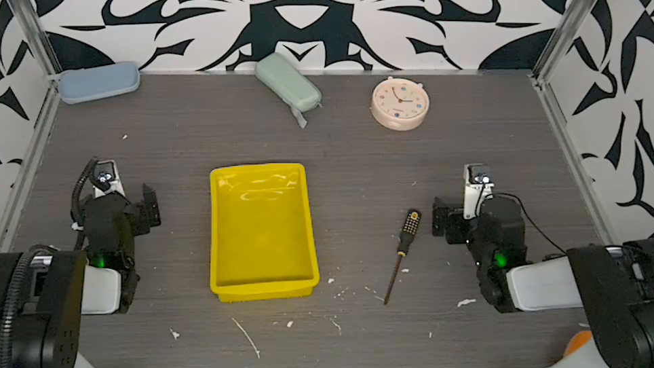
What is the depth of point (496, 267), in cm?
75.6
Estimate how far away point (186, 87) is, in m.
1.213
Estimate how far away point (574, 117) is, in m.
1.172
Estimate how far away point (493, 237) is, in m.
0.758
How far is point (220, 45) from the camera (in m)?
1.222
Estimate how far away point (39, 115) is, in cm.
122.5
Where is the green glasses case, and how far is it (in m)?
(301, 97), 1.154 m
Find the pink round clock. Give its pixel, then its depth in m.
(398, 104), 1.143 m
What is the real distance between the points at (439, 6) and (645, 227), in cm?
58.5
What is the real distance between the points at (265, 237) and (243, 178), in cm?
13.4
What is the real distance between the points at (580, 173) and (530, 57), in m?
0.305
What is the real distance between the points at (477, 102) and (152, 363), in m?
0.895
